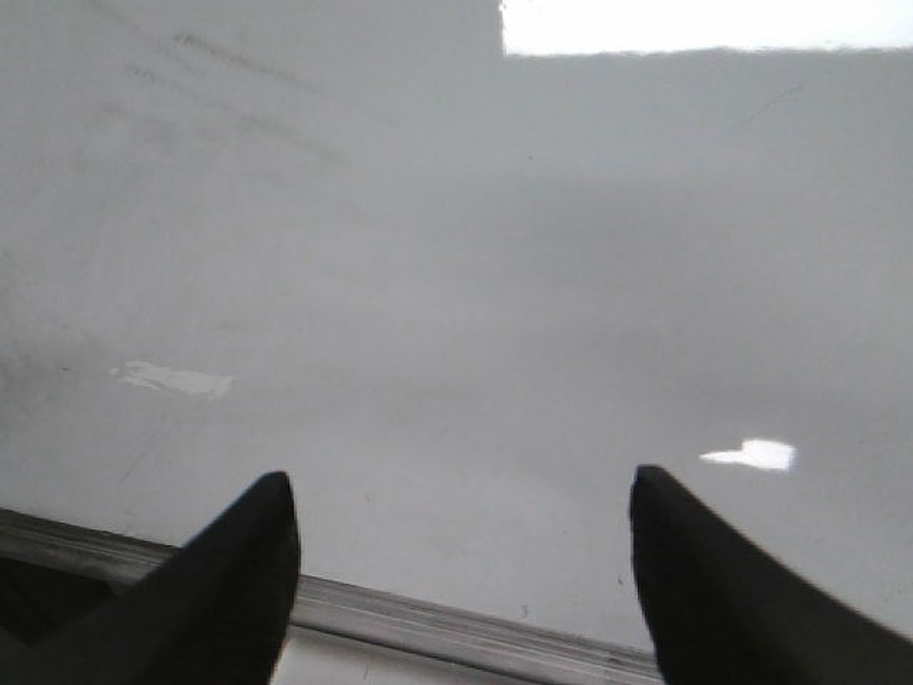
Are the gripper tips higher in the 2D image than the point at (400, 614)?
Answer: Yes.
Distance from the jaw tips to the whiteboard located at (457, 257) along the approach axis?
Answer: 17.3cm.
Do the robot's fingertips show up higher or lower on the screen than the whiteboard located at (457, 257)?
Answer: Lower.
